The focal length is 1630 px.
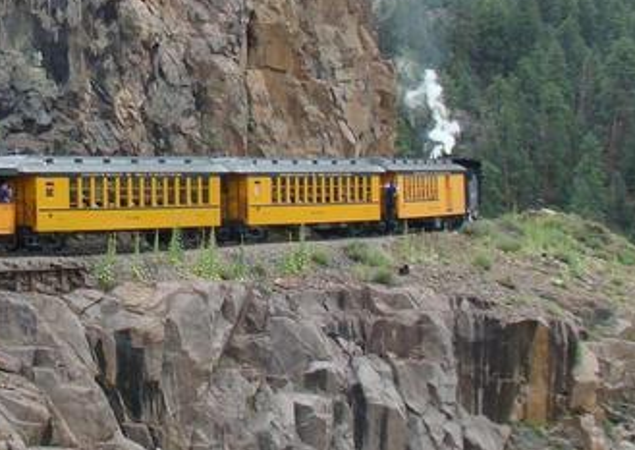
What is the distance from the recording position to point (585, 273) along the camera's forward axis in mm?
54120

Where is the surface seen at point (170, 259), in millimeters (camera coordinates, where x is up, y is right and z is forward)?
(-807, -3395, 37612)

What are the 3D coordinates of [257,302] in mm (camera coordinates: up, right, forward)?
(-1762, -1370, 37268)

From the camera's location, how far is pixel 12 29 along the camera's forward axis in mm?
49421

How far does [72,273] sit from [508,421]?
13356 millimetres

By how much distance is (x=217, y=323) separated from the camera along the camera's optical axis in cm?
3566

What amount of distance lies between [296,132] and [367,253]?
19.4 meters

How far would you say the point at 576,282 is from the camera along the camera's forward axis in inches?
2037

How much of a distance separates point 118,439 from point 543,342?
14.8 meters

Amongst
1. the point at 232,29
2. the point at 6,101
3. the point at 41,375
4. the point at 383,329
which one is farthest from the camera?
the point at 232,29

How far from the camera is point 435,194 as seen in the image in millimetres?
55380

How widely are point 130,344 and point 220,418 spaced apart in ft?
8.53

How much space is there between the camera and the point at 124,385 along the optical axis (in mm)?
33164

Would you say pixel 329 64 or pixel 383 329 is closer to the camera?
pixel 383 329

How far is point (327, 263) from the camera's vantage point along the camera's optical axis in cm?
4212

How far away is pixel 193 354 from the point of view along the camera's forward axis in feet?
113

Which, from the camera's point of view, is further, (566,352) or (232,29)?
(232,29)

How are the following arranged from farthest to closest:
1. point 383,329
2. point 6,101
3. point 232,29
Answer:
point 232,29 → point 6,101 → point 383,329

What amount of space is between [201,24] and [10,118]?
1171 centimetres

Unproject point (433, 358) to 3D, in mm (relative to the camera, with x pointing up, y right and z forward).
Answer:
(-3280, 2843, 40685)

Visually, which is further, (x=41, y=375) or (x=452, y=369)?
(x=452, y=369)

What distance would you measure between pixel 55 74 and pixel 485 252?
47.5 feet

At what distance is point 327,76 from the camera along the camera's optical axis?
2606 inches
